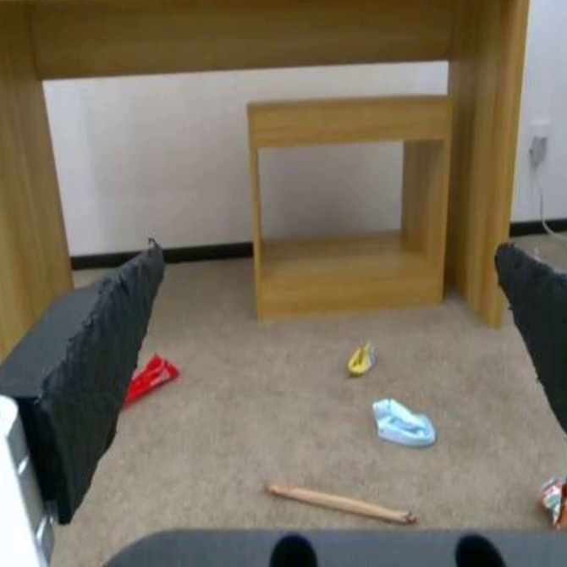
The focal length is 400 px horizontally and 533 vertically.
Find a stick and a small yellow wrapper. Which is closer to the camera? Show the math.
Stick: at (340, 503), depth: about 68.0 cm
Small yellow wrapper: at (363, 359), depth: about 100.2 cm
Comparison: 68.0 < 100.2
Closer: stick
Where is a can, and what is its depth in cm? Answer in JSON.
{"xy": [563, 499], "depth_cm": 62.3}
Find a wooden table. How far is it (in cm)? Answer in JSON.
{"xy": [231, 26], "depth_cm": 124.3}
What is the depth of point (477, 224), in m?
1.19
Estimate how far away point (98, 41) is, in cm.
122.5
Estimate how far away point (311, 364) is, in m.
1.04
